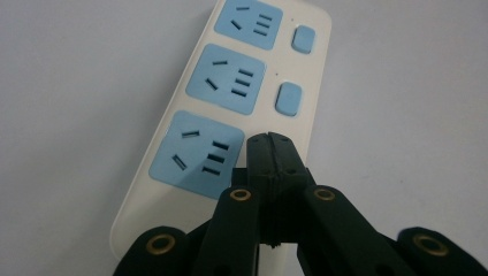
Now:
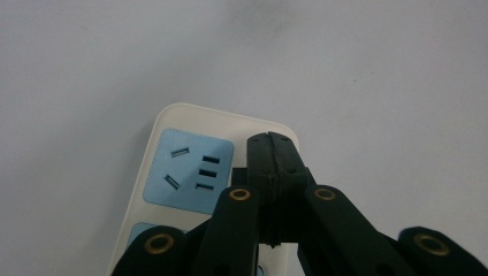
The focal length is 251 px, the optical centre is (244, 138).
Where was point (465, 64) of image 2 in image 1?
[470, 15]
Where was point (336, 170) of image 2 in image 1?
[355, 70]
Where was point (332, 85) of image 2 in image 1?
[356, 11]
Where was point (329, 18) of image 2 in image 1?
out of view
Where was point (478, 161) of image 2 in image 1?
[474, 85]
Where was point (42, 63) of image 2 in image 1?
out of view
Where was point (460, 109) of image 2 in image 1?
[463, 46]
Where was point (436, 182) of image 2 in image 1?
[437, 93]
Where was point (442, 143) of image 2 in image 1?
[445, 67]
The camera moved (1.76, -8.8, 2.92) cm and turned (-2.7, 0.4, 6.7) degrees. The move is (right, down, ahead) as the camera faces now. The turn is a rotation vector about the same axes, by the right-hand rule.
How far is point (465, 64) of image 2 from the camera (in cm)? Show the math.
Same point in image 1: (470, 15)
Lens distortion: small
With the camera's turn undone = (470, 15) rotated by (2.7, -0.4, -6.7) degrees = (456, -25)
Shift in y = -25 - 64 = -89 px
Pixels from centre = -25 - 138 = -163 px
Depth = (focal length * move down - pixels from centre * move ahead) / shift = (251 * (-8.8) - (-163) * 2.92) / (-89) = (-2208.8 - (-475.96)) / (-89) = -1732.84 / (-89) = 19.5 cm
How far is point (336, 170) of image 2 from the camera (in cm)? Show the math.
Same point in image 1: (355, 70)
Lens distortion: small
With the camera's turn undone = (355, 70) rotated by (2.7, -0.4, -6.7) degrees = (345, 45)
Shift in y = 45 - 170 = -125 px
Pixels from centre = 45 - 138 = -93 px
Depth = (focal length * move down - pixels from centre * move ahead) / shift = (251 * (-8.8) - (-93) * 2.92) / (-125) = (-2208.8 - (-271.56)) / (-125) = -1937.24 / (-125) = 15.5 cm
